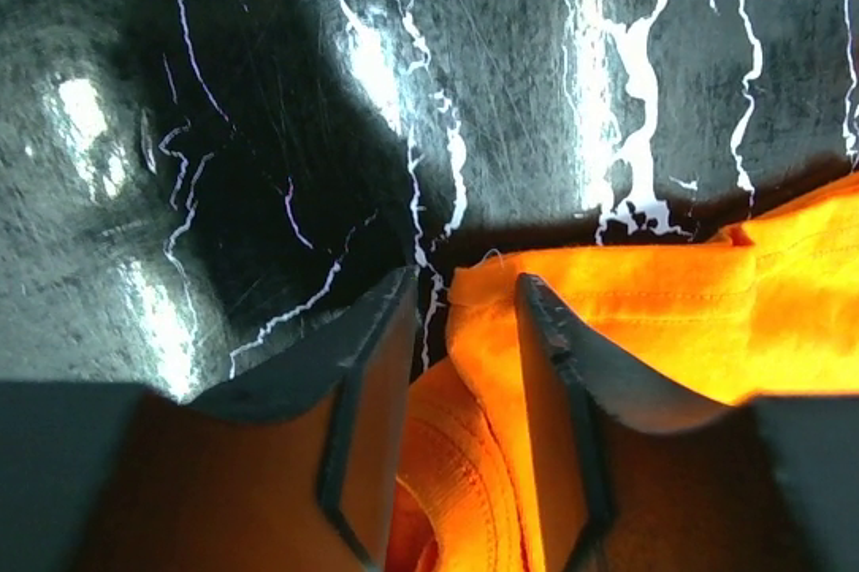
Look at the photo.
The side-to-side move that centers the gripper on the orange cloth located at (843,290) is 12.7 centimeters right.
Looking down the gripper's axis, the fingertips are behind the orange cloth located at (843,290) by 3.2 centimeters.
